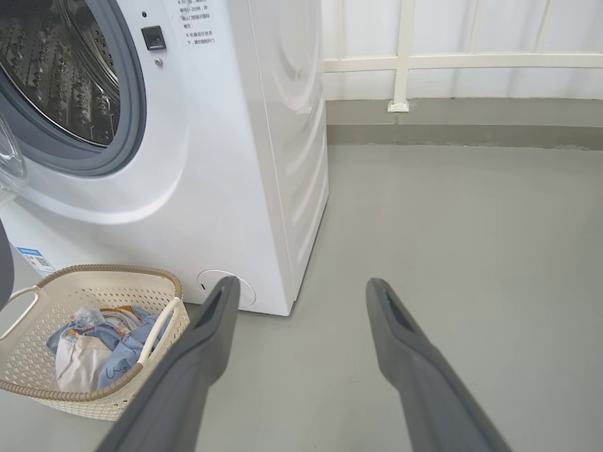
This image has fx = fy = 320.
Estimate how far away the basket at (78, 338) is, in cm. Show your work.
Physical size: about 23.1 cm
Endpoints: (33, 398), (133, 266)
Size in pixels = sqrt((133 - 33)^2 + (398 - 266)^2) = 166 px
Depth = focal length * physical size / size in pixels = 320 * 23.1 / 166 = 44.5 cm
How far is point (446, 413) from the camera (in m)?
0.06
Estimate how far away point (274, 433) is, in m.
0.45
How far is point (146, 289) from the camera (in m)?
0.57
